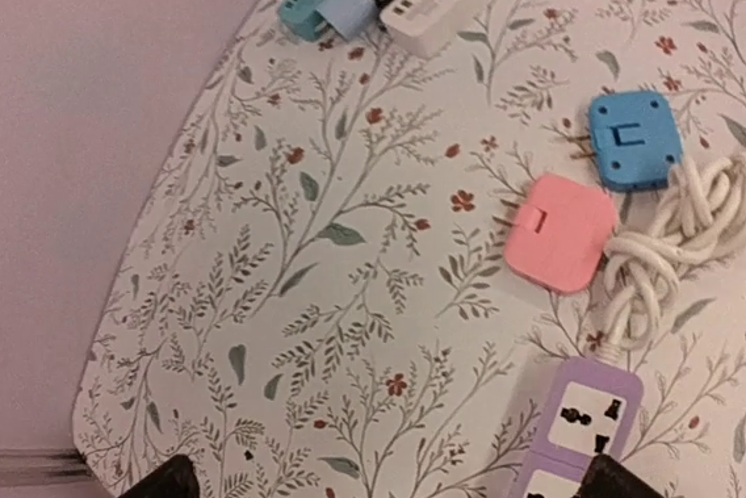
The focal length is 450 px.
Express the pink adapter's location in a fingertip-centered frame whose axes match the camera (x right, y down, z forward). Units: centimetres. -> [10.4, -7.4, 15.6]
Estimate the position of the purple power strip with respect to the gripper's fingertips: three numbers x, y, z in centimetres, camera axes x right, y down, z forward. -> [10.4, 2.8, 11.5]
